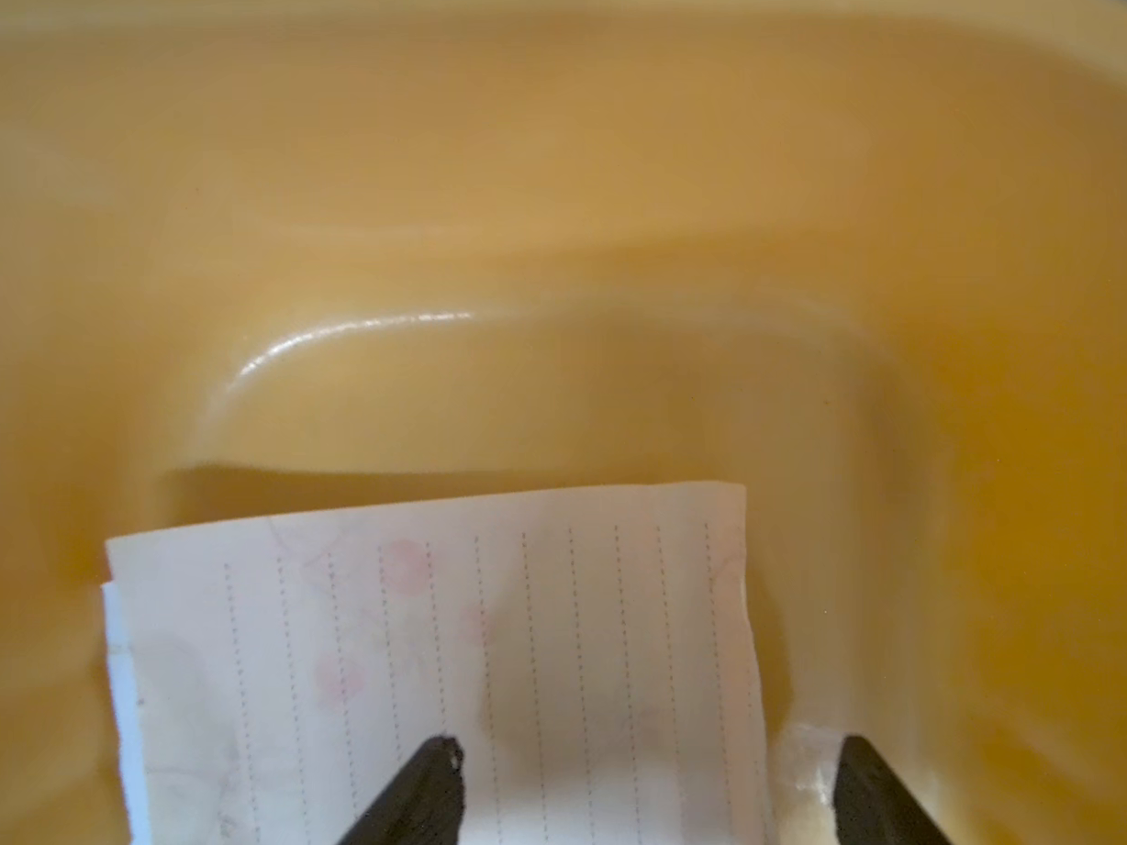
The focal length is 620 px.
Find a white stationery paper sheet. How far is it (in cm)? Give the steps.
Position in the image: (537, 624)
Edge pixels: (125, 778), (762, 719)
Apparent size = √((762 - 125)² + (778 - 719)²) = 640 px
Real size ≈ 10.6 cm
Depth = focal length · real size / apparent size = 620 · 10.6 / 640 = 10.3 cm
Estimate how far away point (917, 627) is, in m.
0.109
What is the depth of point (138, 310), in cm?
8.6
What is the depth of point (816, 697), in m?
0.108
